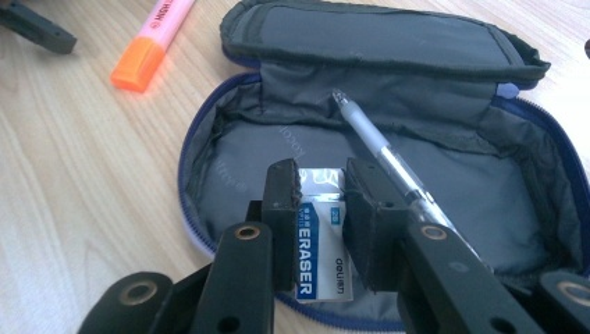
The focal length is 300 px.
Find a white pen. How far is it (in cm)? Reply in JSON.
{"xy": [426, 212], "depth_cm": 16.2}
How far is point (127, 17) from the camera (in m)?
0.258
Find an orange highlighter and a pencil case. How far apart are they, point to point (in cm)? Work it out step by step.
Orange highlighter: pixel (131, 74), depth ≈ 21.4 cm
Pencil case: pixel (434, 71), depth ≈ 18.8 cm
Gap across the image ≈ 20.4 cm
Depth gap = 21.4 − 18.8 = 2.6 cm
Total distance = √(gap across the image² + depth gap²) = √(20.4² + 2.6²) = 20.6 cm
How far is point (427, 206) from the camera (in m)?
0.164
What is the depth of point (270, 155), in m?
0.194
